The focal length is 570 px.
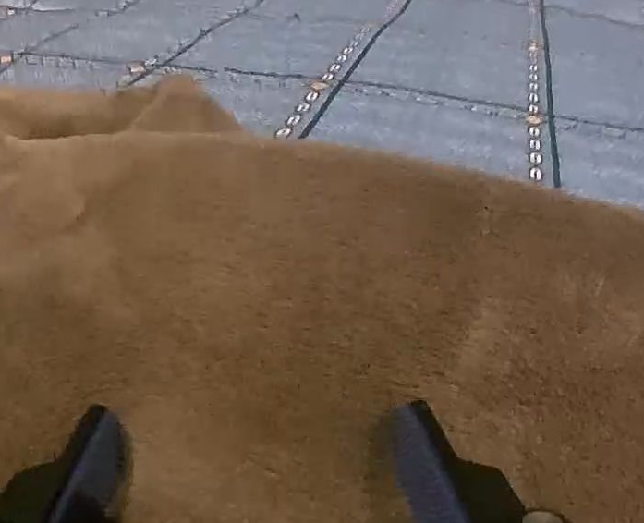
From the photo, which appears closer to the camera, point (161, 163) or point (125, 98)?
point (161, 163)

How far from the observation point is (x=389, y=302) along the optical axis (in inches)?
5.21

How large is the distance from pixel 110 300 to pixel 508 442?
3.90 inches

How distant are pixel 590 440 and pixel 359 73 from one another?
0.299 m

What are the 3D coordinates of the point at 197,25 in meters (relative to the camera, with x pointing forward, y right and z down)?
(0.441, -0.101, -0.200)

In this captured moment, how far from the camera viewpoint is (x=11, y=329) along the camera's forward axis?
0.129m

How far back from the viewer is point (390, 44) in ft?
1.316

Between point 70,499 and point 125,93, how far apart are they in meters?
0.234

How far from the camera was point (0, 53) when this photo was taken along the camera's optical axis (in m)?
0.412

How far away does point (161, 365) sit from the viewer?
12.3 centimetres

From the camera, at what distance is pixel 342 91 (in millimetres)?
336

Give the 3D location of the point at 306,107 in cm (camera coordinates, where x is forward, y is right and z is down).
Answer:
(31.9, -0.8, -8.8)

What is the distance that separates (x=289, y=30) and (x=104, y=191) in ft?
1.024

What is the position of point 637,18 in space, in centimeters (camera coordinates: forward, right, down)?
(49.0, 33.7, -25.1)

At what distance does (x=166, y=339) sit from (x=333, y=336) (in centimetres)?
3.8

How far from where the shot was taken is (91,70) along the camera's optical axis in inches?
14.61

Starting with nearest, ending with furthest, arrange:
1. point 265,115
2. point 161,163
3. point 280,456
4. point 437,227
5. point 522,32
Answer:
point 280,456, point 437,227, point 161,163, point 265,115, point 522,32

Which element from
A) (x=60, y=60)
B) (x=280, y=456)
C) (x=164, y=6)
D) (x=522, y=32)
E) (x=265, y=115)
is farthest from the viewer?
(x=164, y=6)

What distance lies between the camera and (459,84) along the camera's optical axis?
349 millimetres

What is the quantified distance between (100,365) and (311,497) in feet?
0.188

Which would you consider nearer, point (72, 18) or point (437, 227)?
point (437, 227)

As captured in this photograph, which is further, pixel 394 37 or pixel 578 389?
pixel 394 37

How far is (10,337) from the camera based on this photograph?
0.127m
